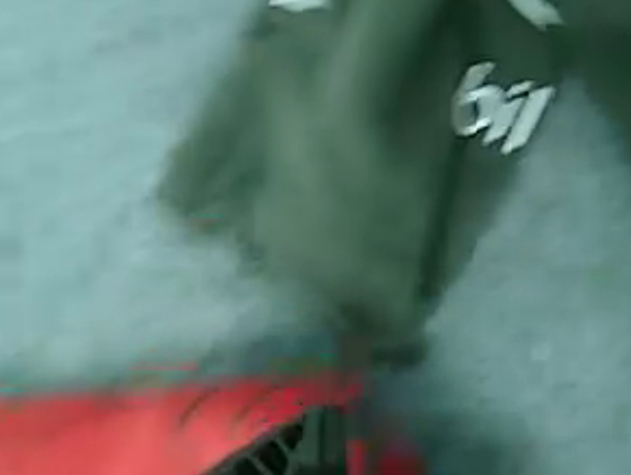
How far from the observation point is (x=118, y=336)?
0.316m

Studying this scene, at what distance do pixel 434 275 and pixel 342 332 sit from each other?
3.2 centimetres

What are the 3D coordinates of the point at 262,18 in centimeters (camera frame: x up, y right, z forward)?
(6.8, -1.6, 31.3)

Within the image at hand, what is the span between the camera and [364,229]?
0.962ft

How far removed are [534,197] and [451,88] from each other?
0.040 m

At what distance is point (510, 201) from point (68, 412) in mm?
139

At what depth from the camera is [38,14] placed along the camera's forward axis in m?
0.345

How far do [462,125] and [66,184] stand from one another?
0.133 meters

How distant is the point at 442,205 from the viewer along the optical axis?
0.287 metres

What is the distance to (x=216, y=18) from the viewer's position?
1.057 ft

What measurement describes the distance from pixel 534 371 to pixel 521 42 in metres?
0.096

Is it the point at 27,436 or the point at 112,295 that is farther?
the point at 112,295

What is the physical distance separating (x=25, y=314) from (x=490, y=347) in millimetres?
153

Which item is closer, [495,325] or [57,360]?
[495,325]

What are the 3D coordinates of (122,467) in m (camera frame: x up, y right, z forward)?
(-0.060, -0.050, 0.259)

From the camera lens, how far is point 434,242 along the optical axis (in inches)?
11.27

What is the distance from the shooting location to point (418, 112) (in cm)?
28.4

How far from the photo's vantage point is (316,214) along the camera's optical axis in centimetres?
29.9

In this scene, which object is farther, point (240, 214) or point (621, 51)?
point (240, 214)

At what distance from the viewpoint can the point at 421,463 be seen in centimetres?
27.7

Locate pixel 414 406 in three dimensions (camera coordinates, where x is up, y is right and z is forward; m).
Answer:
(-0.049, 0.029, 0.281)

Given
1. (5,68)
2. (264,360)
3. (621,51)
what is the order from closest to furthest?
(621,51) → (264,360) → (5,68)

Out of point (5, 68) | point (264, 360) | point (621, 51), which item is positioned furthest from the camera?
point (5, 68)
